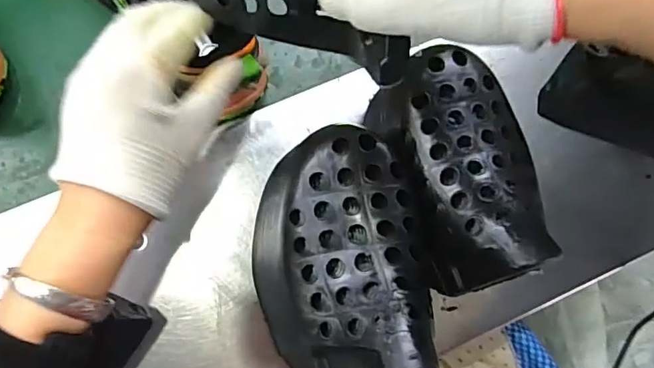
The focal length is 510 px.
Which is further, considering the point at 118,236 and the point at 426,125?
the point at 426,125

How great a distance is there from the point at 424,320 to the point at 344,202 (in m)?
0.076

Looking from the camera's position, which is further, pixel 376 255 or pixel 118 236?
pixel 376 255

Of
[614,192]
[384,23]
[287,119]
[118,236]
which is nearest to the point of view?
[384,23]

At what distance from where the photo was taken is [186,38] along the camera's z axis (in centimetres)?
27.3

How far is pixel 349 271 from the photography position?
0.922 ft

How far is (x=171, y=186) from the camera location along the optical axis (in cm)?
26.5

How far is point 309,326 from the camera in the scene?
0.291 m

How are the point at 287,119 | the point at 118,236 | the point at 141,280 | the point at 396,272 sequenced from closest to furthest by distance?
the point at 118,236
the point at 396,272
the point at 141,280
the point at 287,119

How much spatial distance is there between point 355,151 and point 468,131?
0.227 ft

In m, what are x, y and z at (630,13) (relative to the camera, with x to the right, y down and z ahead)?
(0.095, -0.053, 0.180)

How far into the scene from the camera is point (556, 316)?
2.181 feet

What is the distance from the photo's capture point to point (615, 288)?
0.692 metres

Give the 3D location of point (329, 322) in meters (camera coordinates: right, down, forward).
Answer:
(0.001, 0.077, 0.279)

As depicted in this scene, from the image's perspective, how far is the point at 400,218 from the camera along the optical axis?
29.0 cm

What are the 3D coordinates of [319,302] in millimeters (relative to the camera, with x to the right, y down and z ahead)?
(-5, 67, 285)

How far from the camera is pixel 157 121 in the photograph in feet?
0.831

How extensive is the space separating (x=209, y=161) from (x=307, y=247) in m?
0.145

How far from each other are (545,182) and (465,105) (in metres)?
0.173

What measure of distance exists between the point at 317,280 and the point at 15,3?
0.345 metres

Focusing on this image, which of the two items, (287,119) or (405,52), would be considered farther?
(287,119)

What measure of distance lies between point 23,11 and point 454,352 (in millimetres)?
473

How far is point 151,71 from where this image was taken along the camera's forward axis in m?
0.249
